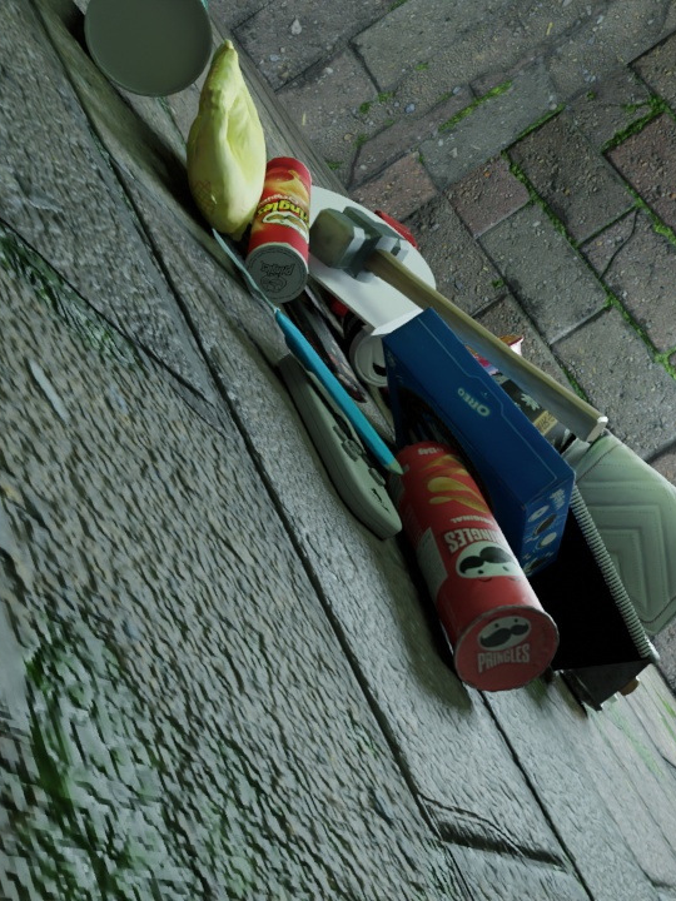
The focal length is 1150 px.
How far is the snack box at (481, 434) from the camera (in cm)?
103.5
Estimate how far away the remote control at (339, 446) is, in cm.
83.2
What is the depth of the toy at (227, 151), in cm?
95.5
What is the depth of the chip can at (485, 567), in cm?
85.6
